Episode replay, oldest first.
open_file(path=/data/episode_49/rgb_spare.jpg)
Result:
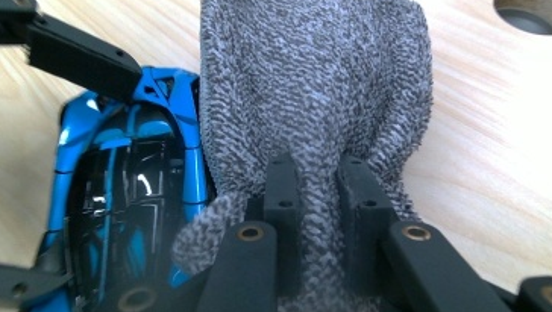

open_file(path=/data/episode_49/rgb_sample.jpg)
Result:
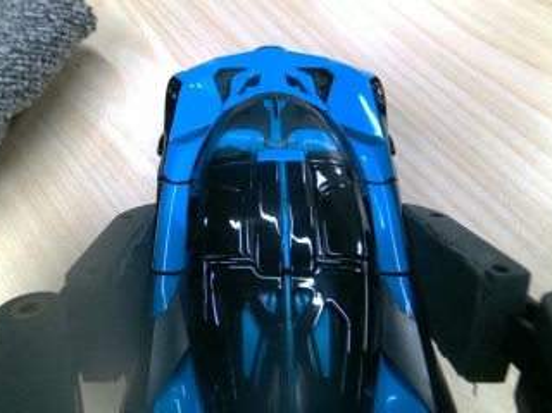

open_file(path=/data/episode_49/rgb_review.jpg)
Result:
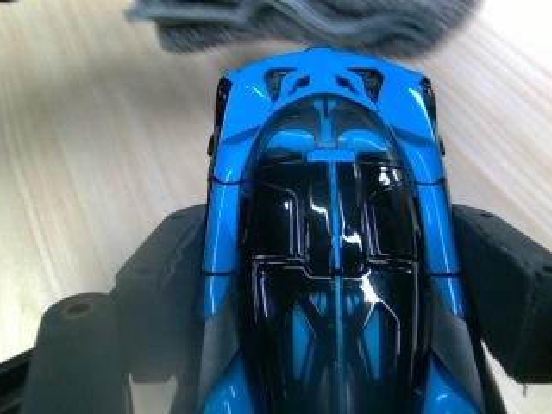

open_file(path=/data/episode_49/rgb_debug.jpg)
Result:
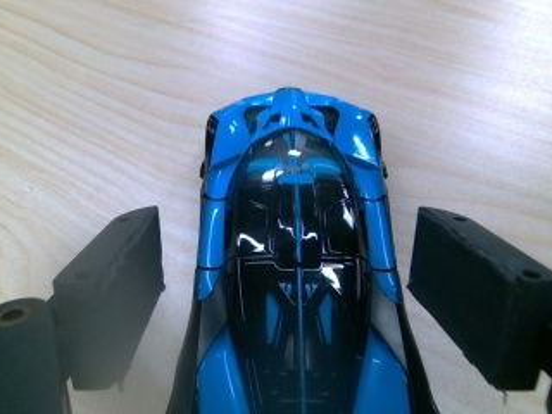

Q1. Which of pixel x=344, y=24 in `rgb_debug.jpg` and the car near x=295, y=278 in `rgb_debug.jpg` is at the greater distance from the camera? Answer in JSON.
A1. {"value": "pixel x=344, y=24 in `rgb_debug.jpg`"}

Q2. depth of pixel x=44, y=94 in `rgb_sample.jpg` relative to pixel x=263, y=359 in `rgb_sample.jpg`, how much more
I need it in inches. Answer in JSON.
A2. {"value_in": 3}

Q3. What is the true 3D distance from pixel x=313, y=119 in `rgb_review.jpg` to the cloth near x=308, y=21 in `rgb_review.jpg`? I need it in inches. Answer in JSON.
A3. {"value_in": 4}

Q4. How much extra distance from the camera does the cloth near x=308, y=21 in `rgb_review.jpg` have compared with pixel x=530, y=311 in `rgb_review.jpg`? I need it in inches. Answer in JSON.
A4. {"value_in": 4}

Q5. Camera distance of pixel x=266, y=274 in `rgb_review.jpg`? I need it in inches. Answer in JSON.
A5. {"value_in": 3}

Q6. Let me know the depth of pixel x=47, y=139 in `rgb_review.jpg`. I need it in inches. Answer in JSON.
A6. {"value_in": 9}

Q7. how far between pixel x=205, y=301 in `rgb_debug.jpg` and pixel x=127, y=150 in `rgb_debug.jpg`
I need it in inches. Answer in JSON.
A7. {"value_in": 4}

